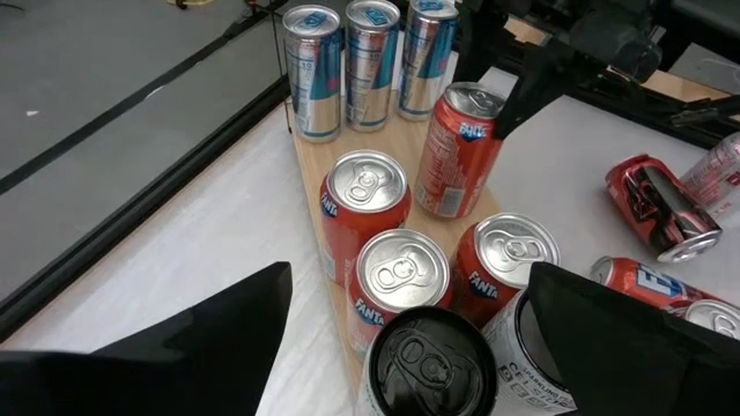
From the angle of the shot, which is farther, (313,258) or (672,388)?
(313,258)

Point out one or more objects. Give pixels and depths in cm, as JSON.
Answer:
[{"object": "red Fanta can", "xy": [398, 272], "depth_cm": 21.6}, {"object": "black-topped can", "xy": [428, 361], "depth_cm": 15.7}]

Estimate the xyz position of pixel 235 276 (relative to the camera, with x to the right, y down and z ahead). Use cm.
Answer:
(-14.0, 6.6, 38.0)

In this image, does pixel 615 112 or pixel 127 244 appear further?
pixel 615 112

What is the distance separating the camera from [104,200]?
57.43 inches

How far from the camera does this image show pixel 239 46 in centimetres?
210.0

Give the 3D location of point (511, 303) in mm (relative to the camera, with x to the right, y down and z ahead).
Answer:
(68, 45, 183)

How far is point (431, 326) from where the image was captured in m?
0.17

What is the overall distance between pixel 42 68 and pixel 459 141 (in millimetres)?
2426

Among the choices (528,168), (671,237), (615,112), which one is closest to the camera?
(671,237)

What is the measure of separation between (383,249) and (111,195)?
162.6 centimetres

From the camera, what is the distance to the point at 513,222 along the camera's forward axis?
0.787 ft

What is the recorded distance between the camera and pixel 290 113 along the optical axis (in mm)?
469

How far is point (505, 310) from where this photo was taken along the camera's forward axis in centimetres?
18.5

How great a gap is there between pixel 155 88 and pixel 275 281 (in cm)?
214.4

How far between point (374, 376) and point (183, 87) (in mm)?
2084

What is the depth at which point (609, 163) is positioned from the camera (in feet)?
1.70

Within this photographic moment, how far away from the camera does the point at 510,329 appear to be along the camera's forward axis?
172 mm
